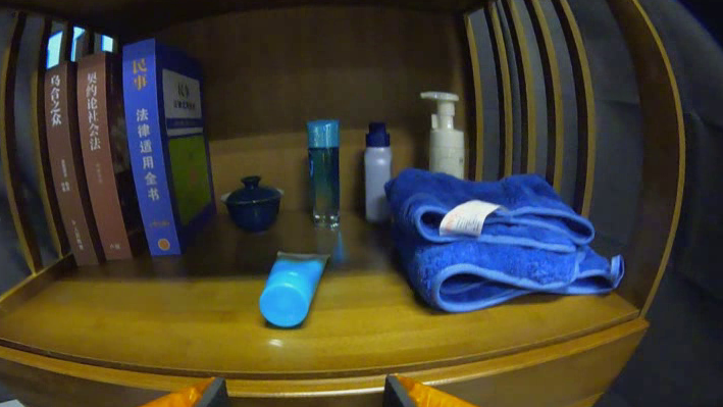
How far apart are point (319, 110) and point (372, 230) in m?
0.232

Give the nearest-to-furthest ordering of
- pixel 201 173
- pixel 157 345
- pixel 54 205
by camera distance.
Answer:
pixel 157 345, pixel 54 205, pixel 201 173

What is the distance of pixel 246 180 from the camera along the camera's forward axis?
1.305ft

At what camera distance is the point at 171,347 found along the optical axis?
157mm

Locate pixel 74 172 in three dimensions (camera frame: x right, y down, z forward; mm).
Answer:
(-309, -55, 268)

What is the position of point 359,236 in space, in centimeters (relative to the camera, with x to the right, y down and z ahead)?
(-0.2, 4.1, 37.1)

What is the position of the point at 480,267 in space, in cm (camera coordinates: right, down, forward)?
(7.6, 4.3, 19.8)

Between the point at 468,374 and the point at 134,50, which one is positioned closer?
the point at 468,374

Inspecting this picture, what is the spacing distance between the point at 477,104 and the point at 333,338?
430 millimetres

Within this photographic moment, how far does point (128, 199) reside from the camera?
319mm

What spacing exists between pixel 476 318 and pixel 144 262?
32.3 cm

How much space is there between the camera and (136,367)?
0.438 feet

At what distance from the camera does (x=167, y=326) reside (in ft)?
0.589

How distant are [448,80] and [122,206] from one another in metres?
0.498

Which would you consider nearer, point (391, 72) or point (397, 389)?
point (397, 389)

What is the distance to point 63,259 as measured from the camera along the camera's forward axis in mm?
260

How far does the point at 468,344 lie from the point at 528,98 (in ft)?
1.078

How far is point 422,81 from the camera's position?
19.23 inches

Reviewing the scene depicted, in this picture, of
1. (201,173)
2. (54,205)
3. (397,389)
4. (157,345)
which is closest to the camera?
(397,389)

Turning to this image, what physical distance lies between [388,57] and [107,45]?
0.454 metres

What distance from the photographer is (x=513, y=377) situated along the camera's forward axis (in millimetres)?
143

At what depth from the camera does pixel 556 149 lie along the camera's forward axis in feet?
1.024

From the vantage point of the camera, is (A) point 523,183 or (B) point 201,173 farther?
(B) point 201,173
